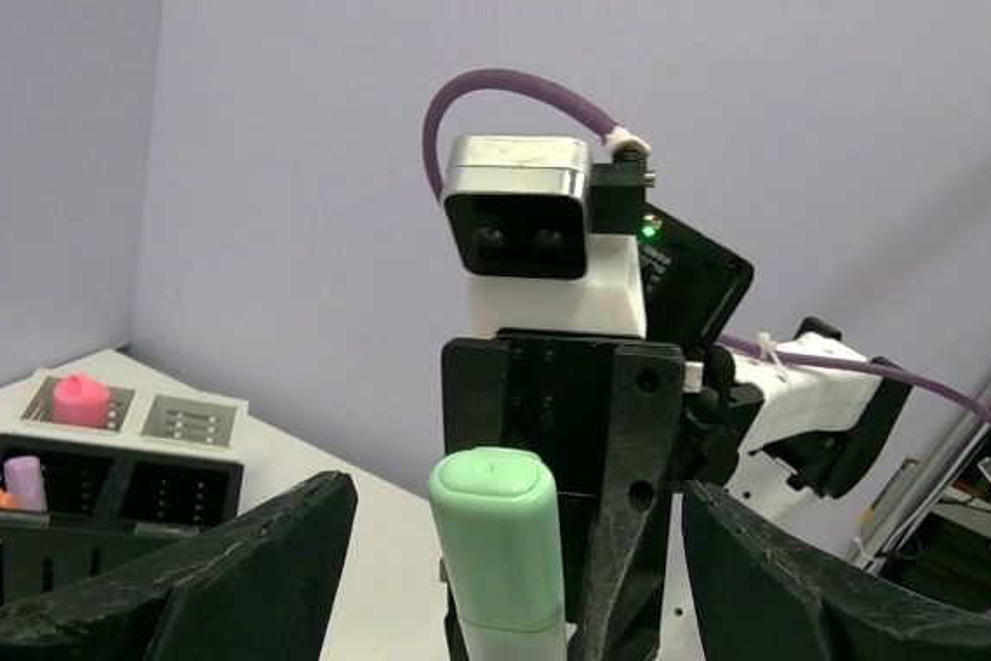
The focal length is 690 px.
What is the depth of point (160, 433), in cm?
68.6
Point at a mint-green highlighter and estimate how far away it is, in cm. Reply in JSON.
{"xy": [492, 496], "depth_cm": 12.1}
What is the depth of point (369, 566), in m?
0.754
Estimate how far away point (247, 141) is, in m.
0.805
